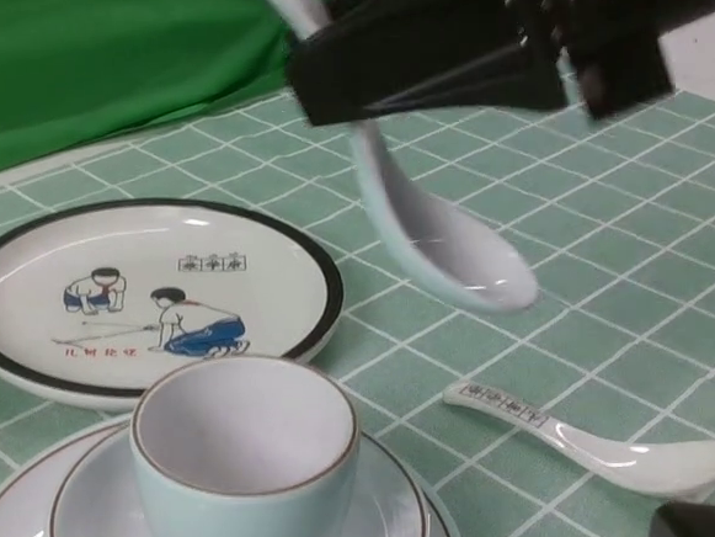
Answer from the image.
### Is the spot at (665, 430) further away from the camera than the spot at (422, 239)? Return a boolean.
True

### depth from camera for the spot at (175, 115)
31.1 inches.

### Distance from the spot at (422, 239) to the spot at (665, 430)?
9.0 inches.

